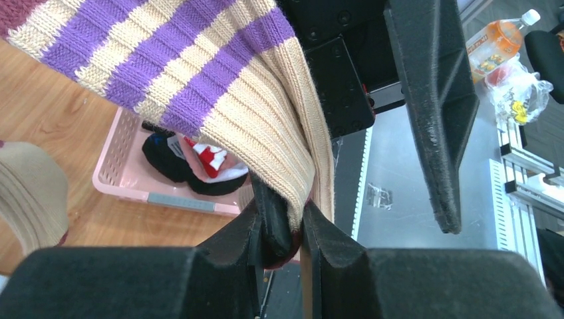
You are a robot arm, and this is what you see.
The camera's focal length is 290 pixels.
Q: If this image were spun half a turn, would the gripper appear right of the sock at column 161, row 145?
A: No
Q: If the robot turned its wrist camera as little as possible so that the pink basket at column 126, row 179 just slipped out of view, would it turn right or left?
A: Right
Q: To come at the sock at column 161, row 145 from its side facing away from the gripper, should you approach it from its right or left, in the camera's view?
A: Left
